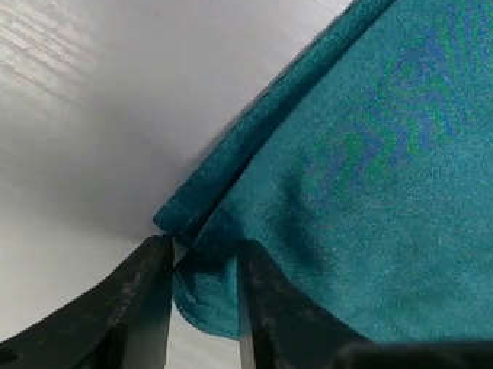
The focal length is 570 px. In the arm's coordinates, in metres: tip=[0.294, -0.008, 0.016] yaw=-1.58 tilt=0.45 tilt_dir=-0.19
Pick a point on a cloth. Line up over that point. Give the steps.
Cloth: at (461, 170)
Going straight down, the gripper lands at: (202, 246)
Gap right in the image: about 0.068 m
Gap up in the image: about 0.018 m
Image right, in the arm's axes = (cos(yaw), sin(yaw)) = (cos(-1.58), sin(-1.58)) = (-0.009, -1.000)
Image up, in the arm's axes = (-sin(yaw), cos(yaw)) = (1.000, -0.009)
Move = gap right * image right + gap up * image up = 0.068 * (-0.009, -1.000) + 0.018 * (1.000, -0.009) = (0.017, -0.068) m
New position = tip + move = (0.294, -0.008) + (0.017, -0.068) = (0.311, -0.076) m
Distance to move = sqrt(0.017^2 + (-0.068)^2) = 0.070 m
Already lined up (within 0.02 m)? 0.070 >= 0.02, so no
